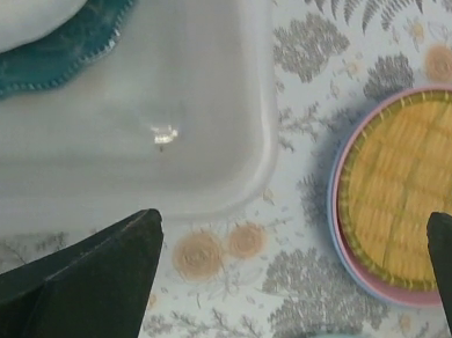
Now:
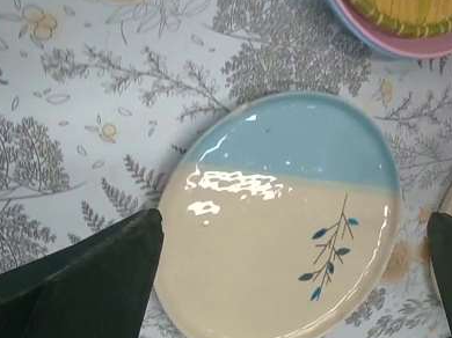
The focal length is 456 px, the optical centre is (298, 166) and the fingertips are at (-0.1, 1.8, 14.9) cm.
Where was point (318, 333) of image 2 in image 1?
out of view
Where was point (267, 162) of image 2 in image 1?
out of view
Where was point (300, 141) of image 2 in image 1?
out of view
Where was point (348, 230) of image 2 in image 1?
out of view
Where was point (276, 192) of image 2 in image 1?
out of view
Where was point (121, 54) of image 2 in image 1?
[195, 315]
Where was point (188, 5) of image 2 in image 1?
[245, 277]
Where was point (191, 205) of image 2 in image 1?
out of view
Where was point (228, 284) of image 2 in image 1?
out of view
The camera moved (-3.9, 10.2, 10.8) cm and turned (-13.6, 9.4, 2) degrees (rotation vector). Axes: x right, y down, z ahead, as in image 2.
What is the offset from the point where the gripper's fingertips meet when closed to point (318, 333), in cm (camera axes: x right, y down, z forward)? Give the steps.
In image 1: out of view, so can't triangulate
Estimated depth ≈ 37.7 cm
Right of the camera = (x - centre x) * depth / focal length = (318 - 298) * 37.7 / 456 = 1.7 cm
Down from the camera = (y - centre y) * depth / focal length = (333 - 166) * 37.7 / 456 = 13.8 cm
From the fingertips = (right, down, depth) - fingertips = (1.7, 13.8, 37.7) - (-0.1, 1.8, 14.9) = (1.8, 12.0, 22.8) cm
Between the fingers? no
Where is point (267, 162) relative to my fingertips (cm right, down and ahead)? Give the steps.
In image 1: out of view, so can't triangulate
Estimated depth ≈ 31.8 cm
Right of the camera = (x - centre x) * depth / focal length = (267 - 298) * 31.8 / 456 = -2.2 cm
Down from the camera = (y - centre y) * depth / focal length = (162 - 166) * 31.8 / 456 = -0.3 cm
From the fingertips = (right, down, depth) - fingertips = (-2.2, -0.3, 31.8) - (-0.1, 1.8, 14.9) = (-2.1, -2.1, 16.9) cm
Between the fingers? no
